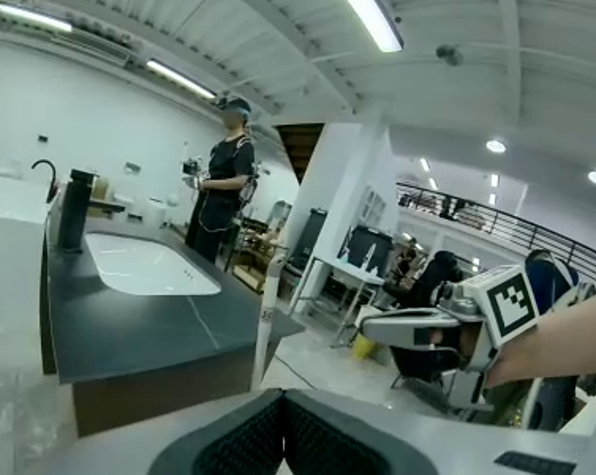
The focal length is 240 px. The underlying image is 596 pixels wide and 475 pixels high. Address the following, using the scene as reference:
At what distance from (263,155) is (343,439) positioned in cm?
551.0

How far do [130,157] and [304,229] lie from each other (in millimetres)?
3326

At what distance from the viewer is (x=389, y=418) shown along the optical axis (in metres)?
0.069

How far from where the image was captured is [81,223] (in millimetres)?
401

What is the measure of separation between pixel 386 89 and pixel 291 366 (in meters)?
3.095

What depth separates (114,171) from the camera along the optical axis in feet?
11.486

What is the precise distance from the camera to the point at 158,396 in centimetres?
30.0

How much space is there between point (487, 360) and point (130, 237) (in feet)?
3.083

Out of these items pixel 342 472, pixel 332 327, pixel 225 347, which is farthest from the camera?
pixel 332 327

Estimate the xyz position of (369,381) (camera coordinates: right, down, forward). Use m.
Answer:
(0.619, 1.186, 1.749)

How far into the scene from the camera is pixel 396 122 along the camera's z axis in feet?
9.426

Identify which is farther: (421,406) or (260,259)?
(260,259)

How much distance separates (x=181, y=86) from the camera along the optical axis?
12.415 feet

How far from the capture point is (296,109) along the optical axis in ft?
12.516

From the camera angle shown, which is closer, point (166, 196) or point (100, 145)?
point (100, 145)

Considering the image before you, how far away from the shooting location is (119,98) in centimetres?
322.3

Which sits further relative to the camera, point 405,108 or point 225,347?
point 405,108

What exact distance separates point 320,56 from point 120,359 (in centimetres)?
291.5

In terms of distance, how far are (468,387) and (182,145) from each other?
16.917 feet

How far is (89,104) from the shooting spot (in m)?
2.892

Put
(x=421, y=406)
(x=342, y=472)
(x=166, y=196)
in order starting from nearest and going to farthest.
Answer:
1. (x=342, y=472)
2. (x=421, y=406)
3. (x=166, y=196)

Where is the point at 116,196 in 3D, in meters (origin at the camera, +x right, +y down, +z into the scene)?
(-3.038, -0.791, 3.434)

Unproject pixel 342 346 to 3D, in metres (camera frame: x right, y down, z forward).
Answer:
(0.465, 1.097, 2.253)
